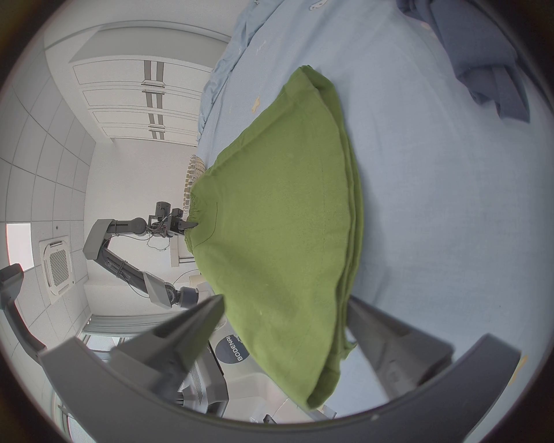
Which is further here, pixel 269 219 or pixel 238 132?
pixel 238 132

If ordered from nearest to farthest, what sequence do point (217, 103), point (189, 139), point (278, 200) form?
point (278, 200)
point (217, 103)
point (189, 139)

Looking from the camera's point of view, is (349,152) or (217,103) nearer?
(349,152)

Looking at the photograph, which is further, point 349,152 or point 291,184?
point 291,184

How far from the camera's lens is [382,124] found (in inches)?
3.02

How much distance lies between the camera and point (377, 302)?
0.08 meters

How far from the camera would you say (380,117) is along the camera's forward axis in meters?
0.08

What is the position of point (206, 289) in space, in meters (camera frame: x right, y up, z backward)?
(-0.259, -0.249, -0.498)

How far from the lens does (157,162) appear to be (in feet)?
6.70

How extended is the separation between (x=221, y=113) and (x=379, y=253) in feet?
2.19

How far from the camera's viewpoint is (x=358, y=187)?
92mm

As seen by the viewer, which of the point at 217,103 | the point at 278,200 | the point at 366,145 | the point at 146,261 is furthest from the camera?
the point at 146,261

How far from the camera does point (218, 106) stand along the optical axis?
0.56 meters

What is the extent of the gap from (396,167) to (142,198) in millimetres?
3257

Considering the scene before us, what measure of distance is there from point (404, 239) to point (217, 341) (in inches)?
14.62

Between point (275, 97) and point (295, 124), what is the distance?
3.89 inches

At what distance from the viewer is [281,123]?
0.15m

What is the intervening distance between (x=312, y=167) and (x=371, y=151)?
0.163 ft

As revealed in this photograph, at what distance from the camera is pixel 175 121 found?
4.808ft

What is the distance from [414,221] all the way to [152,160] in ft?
10.13

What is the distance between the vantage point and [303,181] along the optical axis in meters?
0.13

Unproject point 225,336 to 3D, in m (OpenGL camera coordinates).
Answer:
(-0.113, -0.254, -0.272)

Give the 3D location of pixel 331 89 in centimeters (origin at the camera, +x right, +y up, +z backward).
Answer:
(5.0, 12.2, -10.4)
